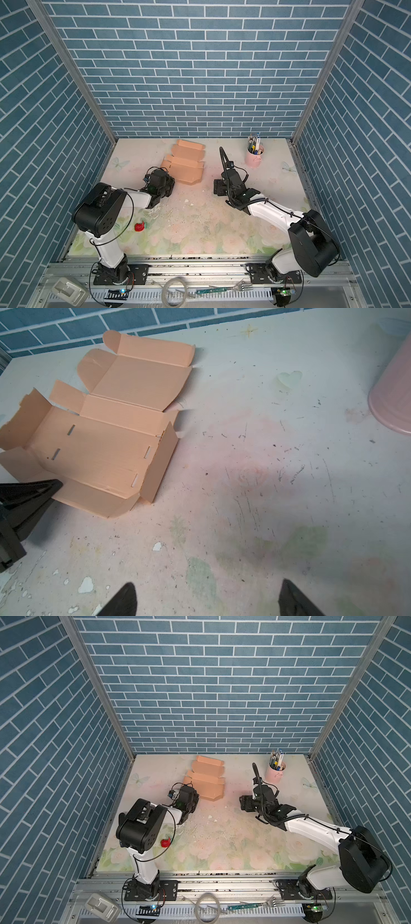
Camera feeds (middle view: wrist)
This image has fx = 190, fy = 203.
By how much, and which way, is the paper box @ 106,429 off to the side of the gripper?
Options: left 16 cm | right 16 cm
left 16 cm
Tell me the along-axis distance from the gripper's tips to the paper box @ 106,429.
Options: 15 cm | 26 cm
26 cm
